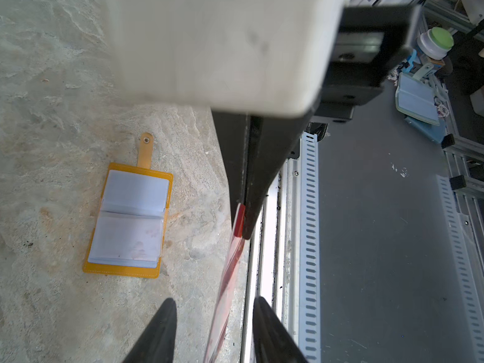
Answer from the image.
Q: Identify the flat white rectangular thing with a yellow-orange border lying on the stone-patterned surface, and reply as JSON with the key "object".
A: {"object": "notepad-like item"}
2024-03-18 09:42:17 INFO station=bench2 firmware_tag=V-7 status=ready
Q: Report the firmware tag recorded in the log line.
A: The firmware tag is V-7.
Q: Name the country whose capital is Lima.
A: Lima is the capital of Peru.
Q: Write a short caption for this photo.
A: Robot gripper above a stone-patterned table
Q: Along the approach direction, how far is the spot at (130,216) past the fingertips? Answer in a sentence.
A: Along the tool axis, the spot at (130,216) sits beyond the tool tip by 21.0 cm.
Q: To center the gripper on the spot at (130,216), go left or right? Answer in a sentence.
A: To reach the spot at (130,216), the hand has to go left.
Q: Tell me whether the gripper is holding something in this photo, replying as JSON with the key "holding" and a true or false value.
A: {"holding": true}
